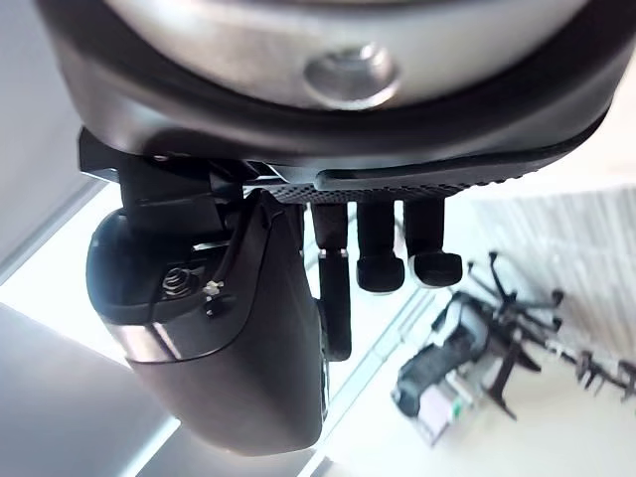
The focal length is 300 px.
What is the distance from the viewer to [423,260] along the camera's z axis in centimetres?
14.4

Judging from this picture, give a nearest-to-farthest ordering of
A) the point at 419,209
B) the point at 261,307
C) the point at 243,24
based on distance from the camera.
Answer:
the point at 243,24 → the point at 261,307 → the point at 419,209

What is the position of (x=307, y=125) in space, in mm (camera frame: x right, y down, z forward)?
(-3, -20, 51)

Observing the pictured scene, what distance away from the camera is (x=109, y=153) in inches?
2.32

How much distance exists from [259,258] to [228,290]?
0.036 ft

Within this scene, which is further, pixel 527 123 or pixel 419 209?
pixel 419 209

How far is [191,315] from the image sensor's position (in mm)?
50

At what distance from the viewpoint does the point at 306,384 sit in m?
0.078

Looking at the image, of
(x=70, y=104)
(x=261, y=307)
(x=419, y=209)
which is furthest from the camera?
(x=70, y=104)

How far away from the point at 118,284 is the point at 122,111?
3.0 centimetres

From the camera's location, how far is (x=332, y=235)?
14.6cm

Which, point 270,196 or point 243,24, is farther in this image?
point 270,196

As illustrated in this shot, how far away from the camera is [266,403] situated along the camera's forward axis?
68mm

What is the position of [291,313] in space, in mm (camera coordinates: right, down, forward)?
(-8, 17, 71)

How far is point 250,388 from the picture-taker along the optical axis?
0.208ft

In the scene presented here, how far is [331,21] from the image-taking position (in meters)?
0.041

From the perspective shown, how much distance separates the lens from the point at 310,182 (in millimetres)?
74

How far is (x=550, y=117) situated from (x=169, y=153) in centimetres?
6.9

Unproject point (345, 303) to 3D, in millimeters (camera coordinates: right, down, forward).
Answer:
(10, 30, 146)

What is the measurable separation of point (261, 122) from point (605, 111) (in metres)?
0.070

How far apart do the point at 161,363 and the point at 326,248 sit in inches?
3.97

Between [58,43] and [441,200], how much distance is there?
0.123m

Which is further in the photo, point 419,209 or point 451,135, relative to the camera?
point 419,209
